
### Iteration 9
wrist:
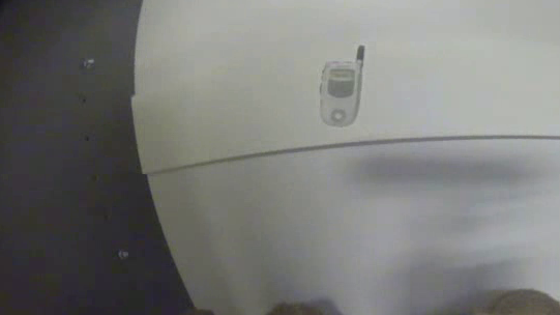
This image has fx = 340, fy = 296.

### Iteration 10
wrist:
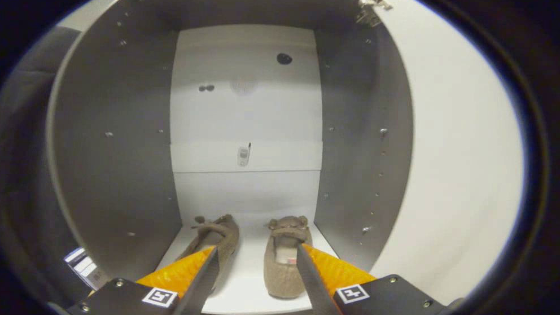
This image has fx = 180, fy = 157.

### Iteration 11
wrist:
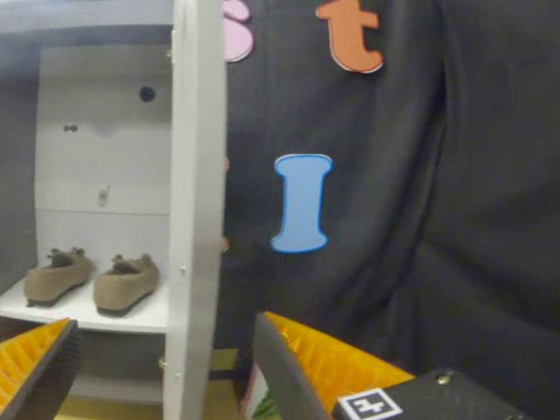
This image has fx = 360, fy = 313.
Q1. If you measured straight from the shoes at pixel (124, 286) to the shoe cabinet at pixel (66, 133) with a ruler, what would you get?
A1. 42.8 centimetres

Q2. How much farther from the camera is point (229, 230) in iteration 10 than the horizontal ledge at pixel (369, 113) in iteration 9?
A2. 9.5 centimetres

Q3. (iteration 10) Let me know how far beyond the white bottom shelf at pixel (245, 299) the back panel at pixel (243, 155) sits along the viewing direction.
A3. 20.6 centimetres

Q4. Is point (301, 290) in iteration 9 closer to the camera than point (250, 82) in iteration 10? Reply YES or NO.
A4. YES

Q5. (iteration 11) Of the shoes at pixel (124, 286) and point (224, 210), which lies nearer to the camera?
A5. The shoes at pixel (124, 286)

